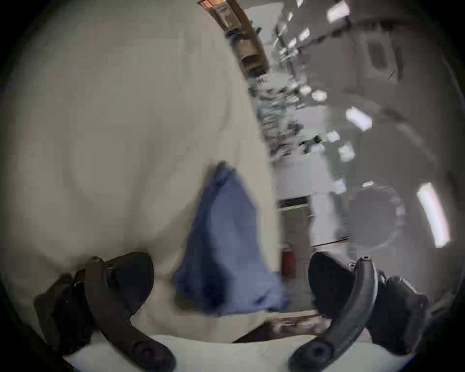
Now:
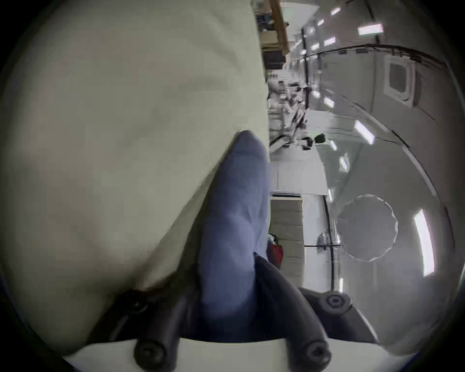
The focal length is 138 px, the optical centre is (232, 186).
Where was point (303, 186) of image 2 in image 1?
[310, 186]
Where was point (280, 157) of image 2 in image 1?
[285, 164]
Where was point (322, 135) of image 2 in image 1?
[317, 136]
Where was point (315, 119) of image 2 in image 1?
[309, 116]
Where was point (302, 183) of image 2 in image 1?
[309, 183]
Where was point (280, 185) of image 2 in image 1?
[289, 191]
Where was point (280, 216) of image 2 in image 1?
[291, 225]
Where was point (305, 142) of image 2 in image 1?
[303, 146]
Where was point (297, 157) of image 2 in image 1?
[300, 159]
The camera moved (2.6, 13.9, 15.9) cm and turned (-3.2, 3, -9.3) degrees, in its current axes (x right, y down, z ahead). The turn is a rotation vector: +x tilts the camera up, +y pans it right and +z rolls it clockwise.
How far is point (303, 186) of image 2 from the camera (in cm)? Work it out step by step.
Match in image 1: (310, 186)
Lens distortion: too large to triangulate
Depth by eye ≈ 289.7 cm
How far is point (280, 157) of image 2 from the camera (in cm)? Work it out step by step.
Match in image 1: (285, 164)
Lens distortion: small
Corrected for the turn = (285, 164) rotated by (3.2, -3, 9.3) degrees = (281, 165)
Shift in y = 165 - 157 = 8 px, too small to triangulate
Depth by eye ≈ 350.8 cm
